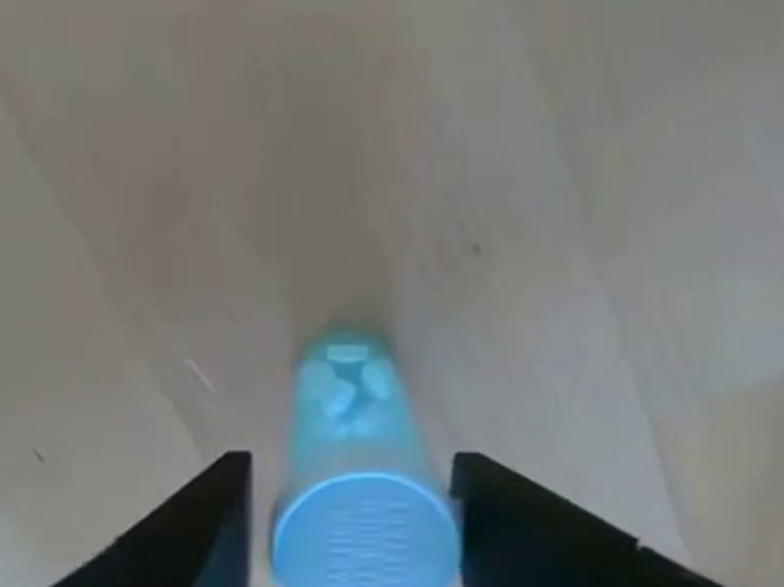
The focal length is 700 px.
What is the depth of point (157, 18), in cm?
12.9
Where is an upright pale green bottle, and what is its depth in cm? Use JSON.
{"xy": [354, 518], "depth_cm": 9.5}
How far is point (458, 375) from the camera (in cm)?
15.4
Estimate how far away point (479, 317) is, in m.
0.149
